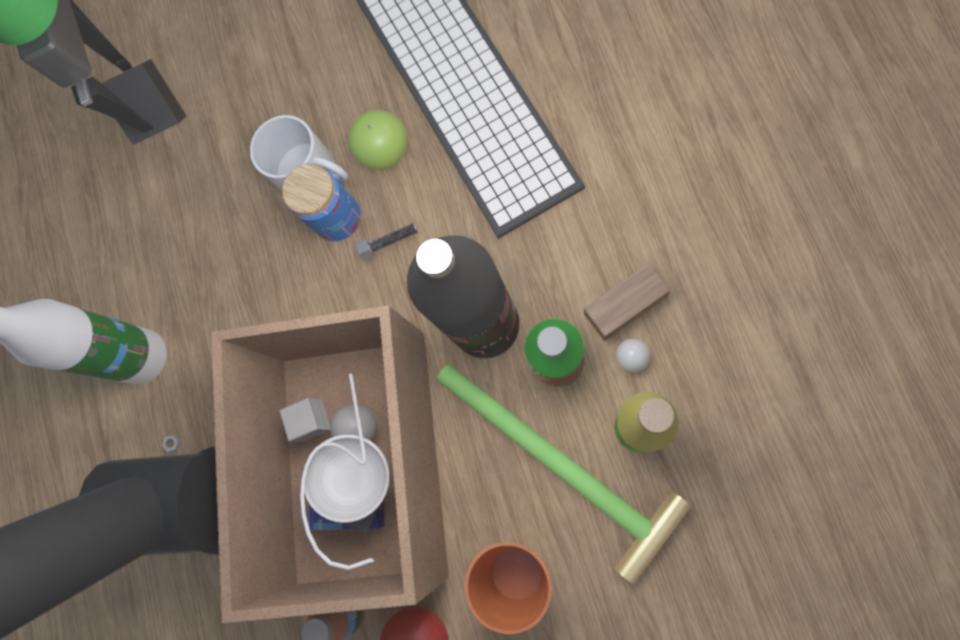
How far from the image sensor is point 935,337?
835 millimetres

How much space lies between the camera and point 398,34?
39.45 inches

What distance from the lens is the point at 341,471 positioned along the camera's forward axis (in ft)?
2.717

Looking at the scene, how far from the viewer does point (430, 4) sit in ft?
3.290

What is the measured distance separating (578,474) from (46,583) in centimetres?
53.3

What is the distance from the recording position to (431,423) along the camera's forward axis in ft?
2.924

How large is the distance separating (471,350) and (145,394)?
461mm

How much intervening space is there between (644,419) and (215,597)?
1.973 ft

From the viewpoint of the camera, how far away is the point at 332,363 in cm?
93.5

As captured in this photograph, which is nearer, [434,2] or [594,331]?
[594,331]

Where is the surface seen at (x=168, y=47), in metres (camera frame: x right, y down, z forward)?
(-0.463, -0.405, 1.072)

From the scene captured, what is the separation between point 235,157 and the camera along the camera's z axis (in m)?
1.019

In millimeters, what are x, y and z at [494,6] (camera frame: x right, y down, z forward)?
(20, -437, 1004)

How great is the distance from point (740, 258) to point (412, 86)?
48.8 cm

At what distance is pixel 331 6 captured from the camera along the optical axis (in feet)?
3.423

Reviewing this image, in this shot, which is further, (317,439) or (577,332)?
(317,439)

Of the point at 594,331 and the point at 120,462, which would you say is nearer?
the point at 120,462
